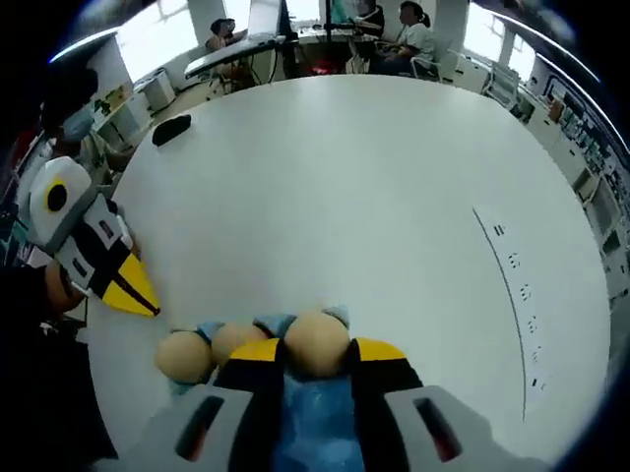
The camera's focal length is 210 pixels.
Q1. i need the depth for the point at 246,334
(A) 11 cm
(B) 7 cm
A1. (A) 11 cm

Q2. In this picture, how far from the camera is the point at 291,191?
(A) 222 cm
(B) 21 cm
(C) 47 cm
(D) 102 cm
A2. (B) 21 cm

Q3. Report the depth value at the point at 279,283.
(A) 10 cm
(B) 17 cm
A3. (B) 17 cm

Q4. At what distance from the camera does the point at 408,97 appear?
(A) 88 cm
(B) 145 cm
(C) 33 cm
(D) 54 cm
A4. (C) 33 cm

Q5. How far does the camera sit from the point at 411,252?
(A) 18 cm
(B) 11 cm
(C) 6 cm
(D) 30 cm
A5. (A) 18 cm

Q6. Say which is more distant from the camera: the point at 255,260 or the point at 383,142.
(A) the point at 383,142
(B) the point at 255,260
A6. (A) the point at 383,142

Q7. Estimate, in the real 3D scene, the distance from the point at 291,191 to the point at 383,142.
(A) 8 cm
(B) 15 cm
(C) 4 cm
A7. (B) 15 cm

